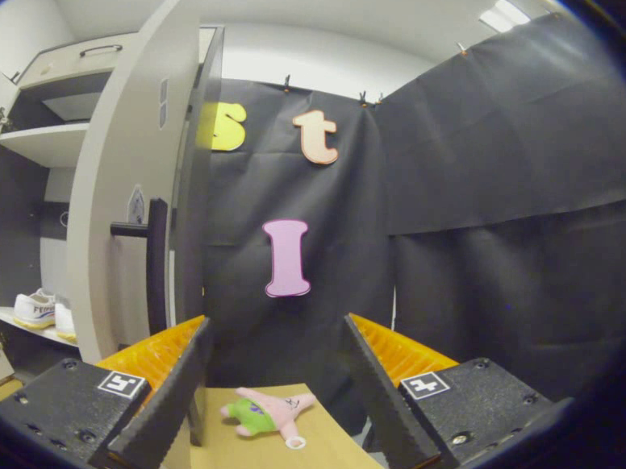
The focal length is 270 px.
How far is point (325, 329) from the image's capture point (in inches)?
38.52

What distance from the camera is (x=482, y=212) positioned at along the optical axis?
2.280 feet

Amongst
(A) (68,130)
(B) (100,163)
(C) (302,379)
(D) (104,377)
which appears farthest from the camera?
(C) (302,379)

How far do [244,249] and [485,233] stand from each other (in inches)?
32.35

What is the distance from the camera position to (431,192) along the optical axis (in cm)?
88.8

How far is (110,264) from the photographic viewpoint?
5.36 inches

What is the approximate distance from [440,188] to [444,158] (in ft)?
0.423

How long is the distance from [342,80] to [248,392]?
1647 millimetres

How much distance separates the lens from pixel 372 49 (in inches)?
53.15

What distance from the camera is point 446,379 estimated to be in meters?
0.072

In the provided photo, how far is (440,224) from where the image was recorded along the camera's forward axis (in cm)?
84.6

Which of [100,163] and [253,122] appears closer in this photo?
[100,163]

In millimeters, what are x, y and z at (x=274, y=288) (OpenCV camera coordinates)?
(-132, 222, 902)

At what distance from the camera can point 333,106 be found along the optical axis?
1128 millimetres

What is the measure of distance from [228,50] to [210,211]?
3.407ft

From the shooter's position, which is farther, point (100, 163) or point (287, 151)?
point (287, 151)

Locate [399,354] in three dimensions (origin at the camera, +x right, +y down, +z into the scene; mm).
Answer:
(42, 63, 104)
